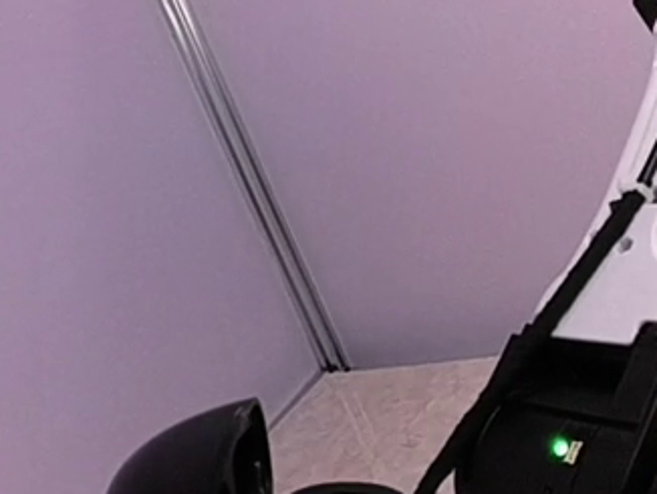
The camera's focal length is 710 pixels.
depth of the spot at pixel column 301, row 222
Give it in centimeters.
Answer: About 103.5cm.
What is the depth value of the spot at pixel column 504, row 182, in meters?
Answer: About 0.849m.
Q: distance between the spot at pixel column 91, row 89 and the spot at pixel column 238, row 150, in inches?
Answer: About 9.7in.
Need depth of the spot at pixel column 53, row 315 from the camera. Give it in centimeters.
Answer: About 74.9cm.
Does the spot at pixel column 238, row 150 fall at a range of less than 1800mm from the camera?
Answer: Yes.
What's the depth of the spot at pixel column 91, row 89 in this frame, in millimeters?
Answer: About 844mm.
